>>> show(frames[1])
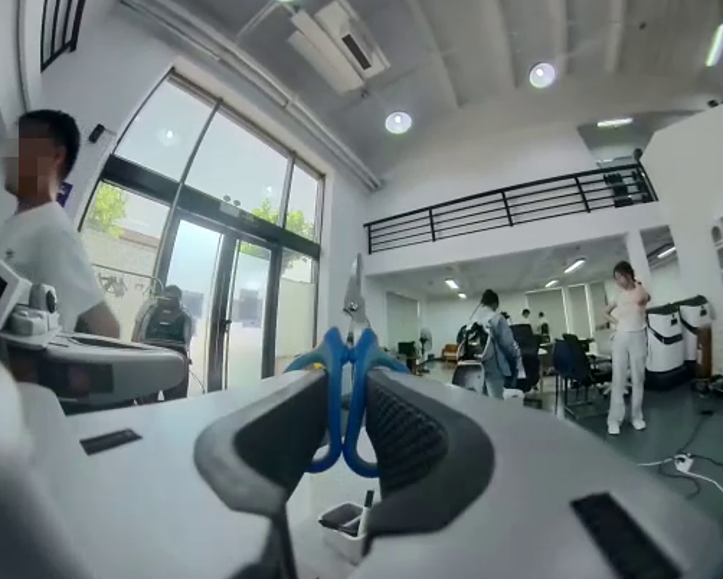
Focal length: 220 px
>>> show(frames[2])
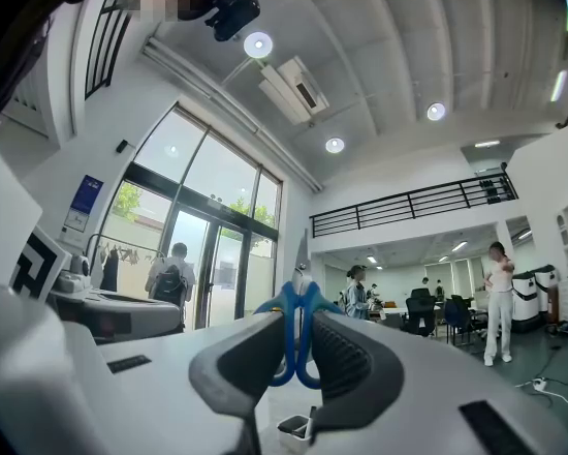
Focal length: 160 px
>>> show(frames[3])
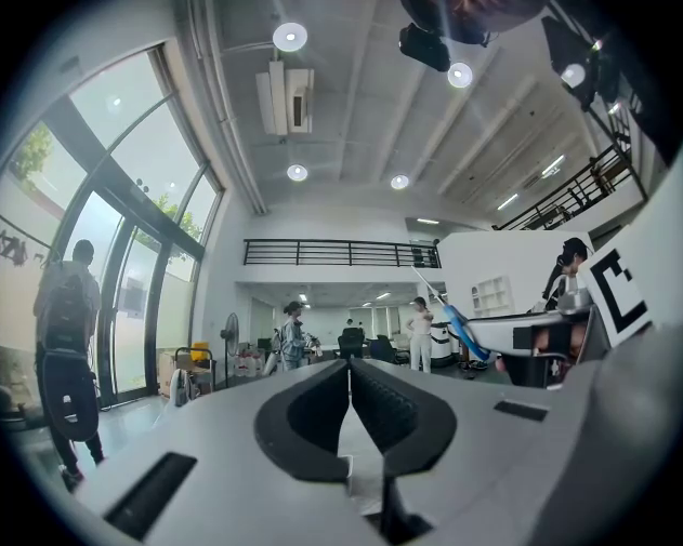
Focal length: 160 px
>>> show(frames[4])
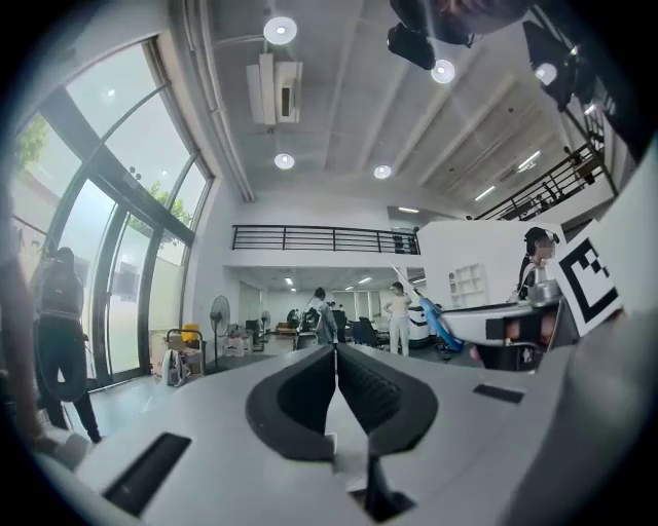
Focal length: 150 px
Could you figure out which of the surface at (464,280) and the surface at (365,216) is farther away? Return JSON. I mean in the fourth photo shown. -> {"value": "surface at (365,216)"}
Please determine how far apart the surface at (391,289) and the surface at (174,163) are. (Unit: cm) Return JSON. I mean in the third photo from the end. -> {"value_cm": 821}
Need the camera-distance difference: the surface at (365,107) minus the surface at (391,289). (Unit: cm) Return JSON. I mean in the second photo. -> {"value_cm": -197}
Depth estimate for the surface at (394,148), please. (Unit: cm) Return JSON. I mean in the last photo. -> {"value_cm": 436}
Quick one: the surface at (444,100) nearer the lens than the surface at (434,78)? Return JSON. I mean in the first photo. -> {"value": false}
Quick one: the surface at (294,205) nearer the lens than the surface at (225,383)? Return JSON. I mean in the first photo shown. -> {"value": false}
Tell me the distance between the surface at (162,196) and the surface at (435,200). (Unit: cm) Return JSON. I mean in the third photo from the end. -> {"value_cm": 575}
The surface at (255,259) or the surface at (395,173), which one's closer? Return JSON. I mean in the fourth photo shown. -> {"value": "surface at (255,259)"}
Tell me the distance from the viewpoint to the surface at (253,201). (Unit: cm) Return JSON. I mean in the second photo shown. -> {"value_cm": 382}
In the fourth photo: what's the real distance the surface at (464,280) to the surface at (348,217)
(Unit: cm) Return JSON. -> {"value_cm": 376}
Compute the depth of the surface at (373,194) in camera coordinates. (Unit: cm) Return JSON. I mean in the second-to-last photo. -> {"value_cm": 539}
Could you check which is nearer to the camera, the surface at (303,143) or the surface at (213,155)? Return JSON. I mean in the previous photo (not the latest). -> {"value": "surface at (213,155)"}
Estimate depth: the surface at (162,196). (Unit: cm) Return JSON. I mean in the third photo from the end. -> {"value_cm": 227}
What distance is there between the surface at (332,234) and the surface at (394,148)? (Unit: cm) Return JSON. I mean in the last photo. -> {"value_cm": 375}
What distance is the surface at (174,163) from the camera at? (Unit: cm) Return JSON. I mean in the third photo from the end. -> {"value_cm": 250}
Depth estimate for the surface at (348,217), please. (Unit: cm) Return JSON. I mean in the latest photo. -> {"value_cm": 487}
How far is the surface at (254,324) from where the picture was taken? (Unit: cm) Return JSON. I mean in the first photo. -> {"value_cm": 283}
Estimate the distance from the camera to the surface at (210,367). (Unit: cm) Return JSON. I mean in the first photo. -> {"value_cm": 223}
